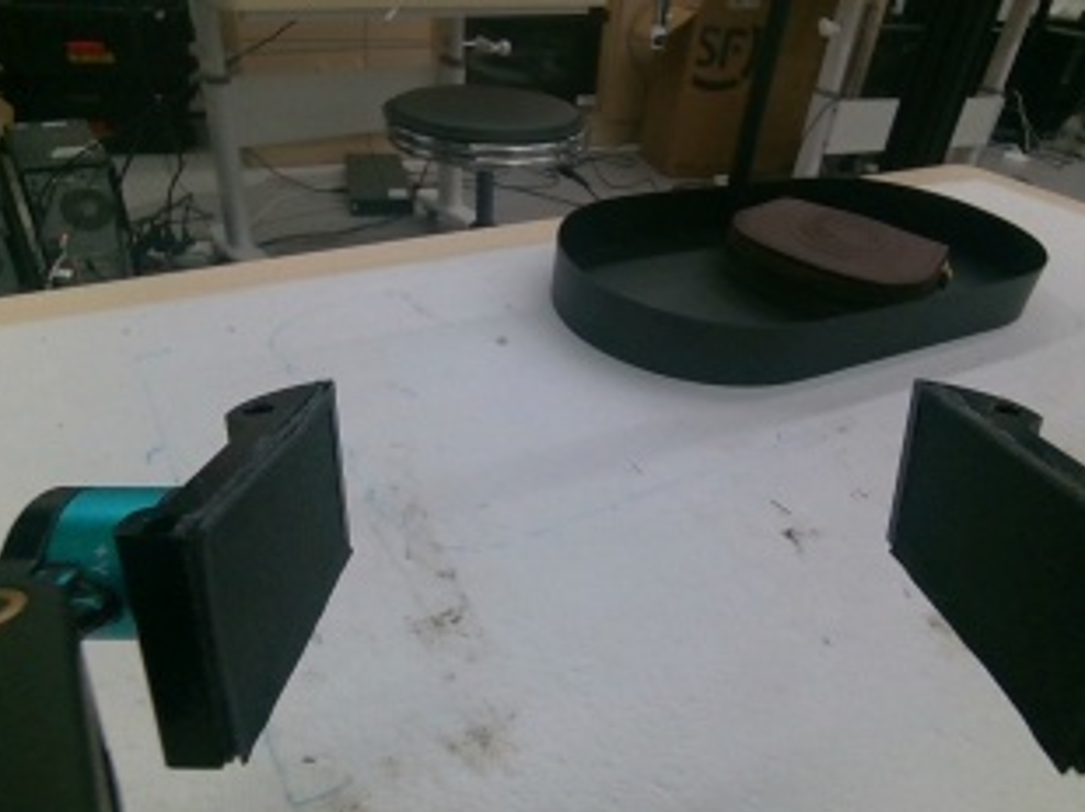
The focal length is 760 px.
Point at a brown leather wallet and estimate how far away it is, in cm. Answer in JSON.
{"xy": [813, 250], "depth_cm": 39.2}
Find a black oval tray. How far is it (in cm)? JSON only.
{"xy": [642, 253], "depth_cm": 43.6}
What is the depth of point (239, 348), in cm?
32.3
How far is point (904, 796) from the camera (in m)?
0.183
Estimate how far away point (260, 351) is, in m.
0.321
